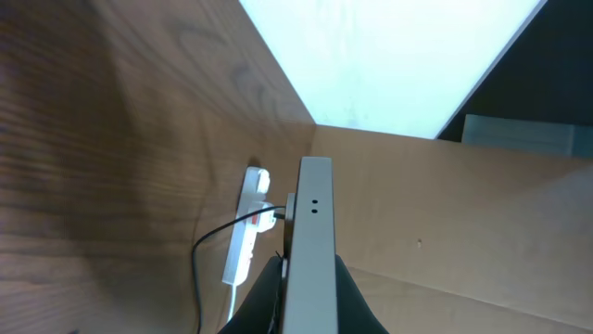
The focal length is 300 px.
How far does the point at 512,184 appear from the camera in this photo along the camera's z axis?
0.787 metres

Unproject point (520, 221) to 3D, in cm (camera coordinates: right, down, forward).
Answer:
(56.9, 13.8, 76.6)

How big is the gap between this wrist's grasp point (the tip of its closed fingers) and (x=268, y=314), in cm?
3.5

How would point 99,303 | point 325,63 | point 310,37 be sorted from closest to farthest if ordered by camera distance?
point 99,303
point 310,37
point 325,63

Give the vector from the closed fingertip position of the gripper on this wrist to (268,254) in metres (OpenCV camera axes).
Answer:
(-0.075, 0.181, 0.649)

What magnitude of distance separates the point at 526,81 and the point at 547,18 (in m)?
0.220

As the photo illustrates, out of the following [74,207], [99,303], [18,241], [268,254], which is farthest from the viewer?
[268,254]

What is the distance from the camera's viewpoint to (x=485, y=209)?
794mm

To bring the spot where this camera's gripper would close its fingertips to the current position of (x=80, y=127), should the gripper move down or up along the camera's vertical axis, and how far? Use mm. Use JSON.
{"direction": "up", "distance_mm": 65}

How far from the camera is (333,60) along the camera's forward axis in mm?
543

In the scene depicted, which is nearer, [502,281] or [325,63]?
[325,63]

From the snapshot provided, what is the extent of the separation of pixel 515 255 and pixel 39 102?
3.119ft

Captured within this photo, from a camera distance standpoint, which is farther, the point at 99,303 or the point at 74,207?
the point at 99,303

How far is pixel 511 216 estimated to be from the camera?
30.45 inches

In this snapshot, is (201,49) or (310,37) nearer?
(201,49)

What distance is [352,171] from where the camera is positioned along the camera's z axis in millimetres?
916

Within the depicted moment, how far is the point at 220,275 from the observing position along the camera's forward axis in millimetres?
505

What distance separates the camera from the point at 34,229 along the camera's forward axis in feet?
0.697

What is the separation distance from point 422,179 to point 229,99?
2.057 feet

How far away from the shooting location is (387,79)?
57.3 centimetres

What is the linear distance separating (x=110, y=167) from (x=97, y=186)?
19 millimetres

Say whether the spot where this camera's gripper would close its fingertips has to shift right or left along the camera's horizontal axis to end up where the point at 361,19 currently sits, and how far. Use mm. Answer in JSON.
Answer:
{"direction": "right", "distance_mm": 87}

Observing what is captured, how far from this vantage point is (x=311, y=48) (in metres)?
0.516

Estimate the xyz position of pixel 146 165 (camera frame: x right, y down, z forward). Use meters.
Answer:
(-0.155, -0.002, 0.305)

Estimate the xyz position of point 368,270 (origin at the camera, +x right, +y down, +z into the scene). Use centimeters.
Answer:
(19.5, 28.8, 84.3)

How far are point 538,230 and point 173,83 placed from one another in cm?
89.2

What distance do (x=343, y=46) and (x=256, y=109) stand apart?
181 millimetres
